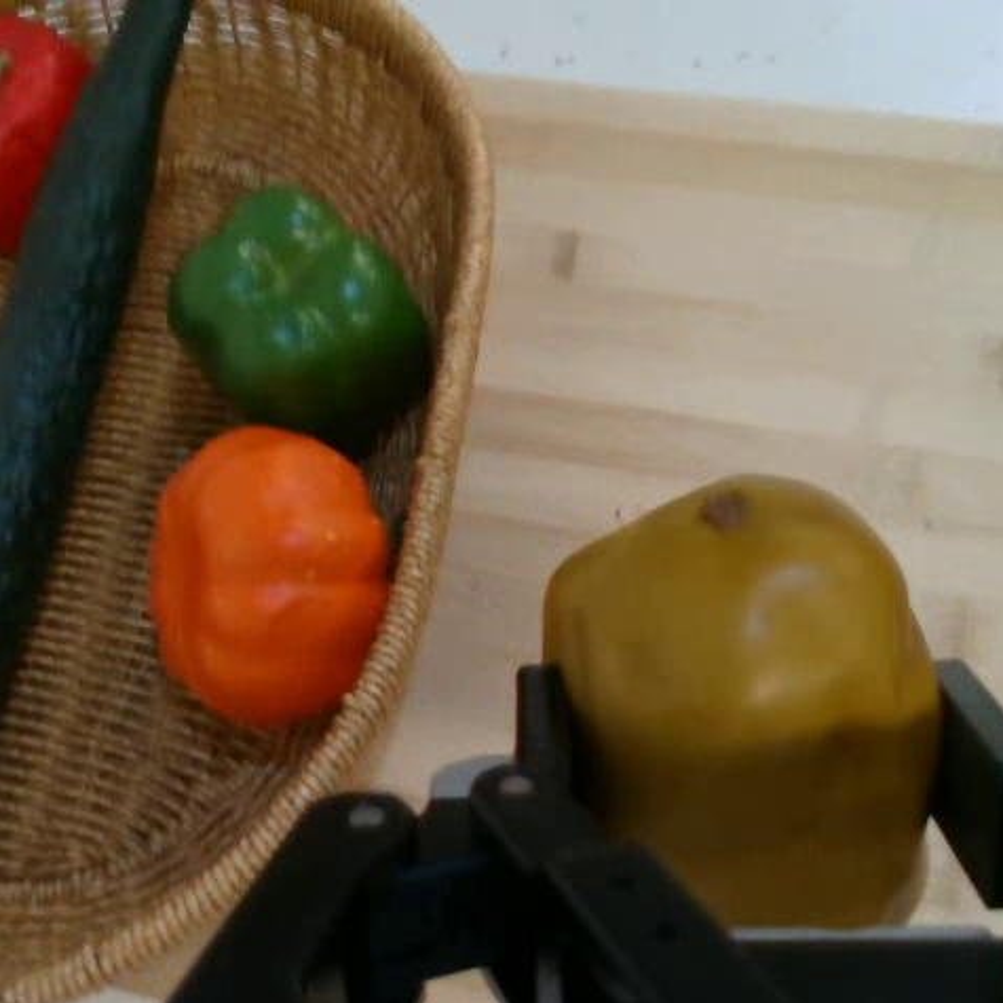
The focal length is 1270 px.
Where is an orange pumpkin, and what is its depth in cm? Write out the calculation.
Location: (273, 547)
Edges: (270, 427), (270, 725)
Size in pixels = 725 - 427 = 298 px
Physical size ≈ 8.1 cm
Depth = focal length * physical size / size in pixels = 1270 * 8.1 / 298 = 34.5 cm
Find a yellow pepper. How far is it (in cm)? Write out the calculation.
Location: (737, 645)
Edges: (593, 769), (931, 663)
Size in pixels = sqrt((931 - 593)^2 + (769 - 663)^2) = 354 px
Physical size ≈ 4.7 cm
Depth = focal length * physical size / size in pixels = 1270 * 4.7 / 354 = 16.9 cm
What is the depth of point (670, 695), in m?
0.16
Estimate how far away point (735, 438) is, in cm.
41.8
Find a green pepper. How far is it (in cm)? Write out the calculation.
Location: (290, 307)
Edges: (214, 234), (396, 416)
Size in pixels = sqrt((396 - 214)^2 + (416 - 234)^2) = 257 px
Physical size ≈ 7.6 cm
Depth = focal length * physical size / size in pixels = 1270 * 7.6 / 257 = 37.6 cm
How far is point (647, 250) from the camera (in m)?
0.46
